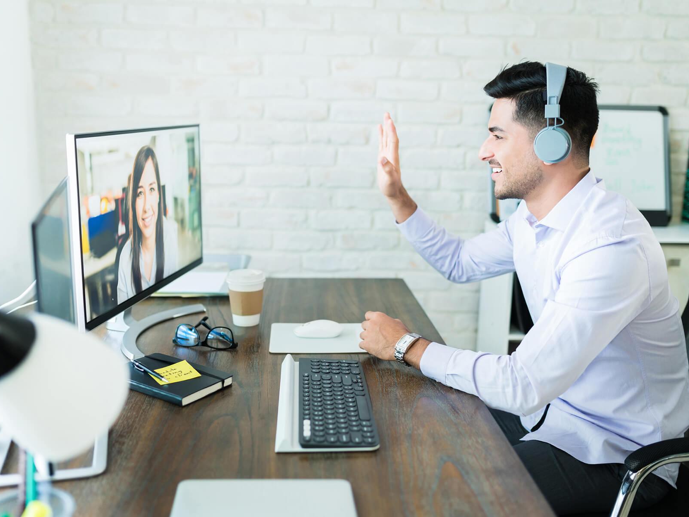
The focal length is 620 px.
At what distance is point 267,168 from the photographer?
2.32 metres

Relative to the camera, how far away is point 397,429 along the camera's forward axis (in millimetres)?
935

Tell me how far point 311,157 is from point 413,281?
622 mm

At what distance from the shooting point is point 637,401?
1.20 meters

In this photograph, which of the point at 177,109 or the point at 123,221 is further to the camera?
the point at 177,109

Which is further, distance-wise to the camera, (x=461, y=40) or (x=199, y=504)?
(x=461, y=40)

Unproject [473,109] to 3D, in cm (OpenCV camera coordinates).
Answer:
(48, -55, 231)

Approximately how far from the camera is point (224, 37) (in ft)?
7.24

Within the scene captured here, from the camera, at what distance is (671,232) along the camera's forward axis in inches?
89.3

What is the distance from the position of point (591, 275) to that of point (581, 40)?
1502 millimetres

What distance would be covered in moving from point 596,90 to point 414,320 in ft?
2.19

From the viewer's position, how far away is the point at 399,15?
2.23m

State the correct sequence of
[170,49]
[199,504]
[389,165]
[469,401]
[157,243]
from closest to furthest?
[199,504], [469,401], [157,243], [389,165], [170,49]

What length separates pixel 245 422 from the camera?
952 mm

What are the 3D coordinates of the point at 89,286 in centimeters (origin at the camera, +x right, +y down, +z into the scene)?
(-44, 5, 107)

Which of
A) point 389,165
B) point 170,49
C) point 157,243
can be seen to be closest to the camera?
point 157,243

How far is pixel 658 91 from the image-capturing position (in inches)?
92.9

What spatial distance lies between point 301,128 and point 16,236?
3.32 ft

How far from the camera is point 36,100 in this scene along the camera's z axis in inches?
86.5

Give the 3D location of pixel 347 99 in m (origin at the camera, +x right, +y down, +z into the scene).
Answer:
(0.01, -0.58, 2.28)

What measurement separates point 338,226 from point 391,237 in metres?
0.21

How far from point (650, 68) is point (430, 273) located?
113 centimetres

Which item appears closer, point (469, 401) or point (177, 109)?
point (469, 401)
